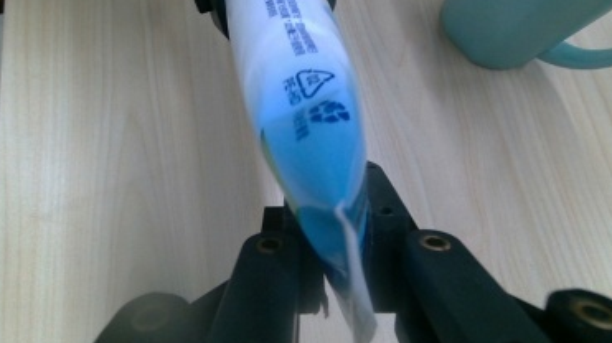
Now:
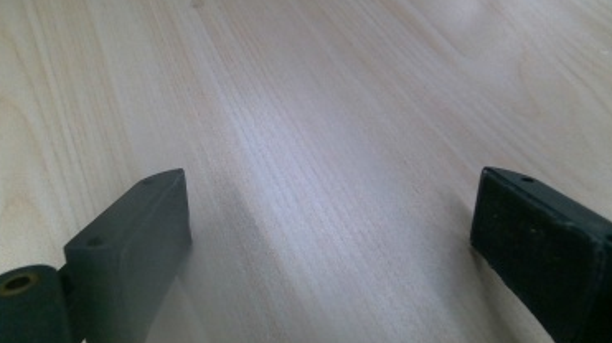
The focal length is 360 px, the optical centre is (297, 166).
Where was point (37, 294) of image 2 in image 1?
on the gripper
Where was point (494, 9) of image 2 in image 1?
[478, 206]
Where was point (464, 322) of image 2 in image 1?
out of view
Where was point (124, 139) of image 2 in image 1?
[207, 241]
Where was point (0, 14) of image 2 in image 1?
[133, 98]
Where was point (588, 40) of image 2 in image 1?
[526, 254]
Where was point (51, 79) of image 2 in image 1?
[165, 175]
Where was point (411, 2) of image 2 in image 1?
[424, 181]
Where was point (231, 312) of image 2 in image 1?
out of view
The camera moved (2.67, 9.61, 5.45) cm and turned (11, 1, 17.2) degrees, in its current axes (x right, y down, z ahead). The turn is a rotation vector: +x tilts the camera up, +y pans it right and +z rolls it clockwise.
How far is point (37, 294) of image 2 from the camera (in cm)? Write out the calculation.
Same point in image 1: it moves with the camera, so can't triangulate
Depth by eye ≈ 5.6 cm
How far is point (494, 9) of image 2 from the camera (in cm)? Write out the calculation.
Same point in image 1: (478, 206)
Lens distortion: small
With the camera's turn undone = (478, 206) rotated by (-11, -1, -17.2) degrees = (489, 220)
Shift in y = 220 - 9 = 211 px
Pixels from centre = 220 - 166 = 54 px
Depth = (focal length * move down - pixels from centre * move ahead) / shift = (360 * 9.61 - 54 * 5.45) / 211 = (3459.6 - 294.3) / 211 = 3165.3 / 211 = 15.0 cm
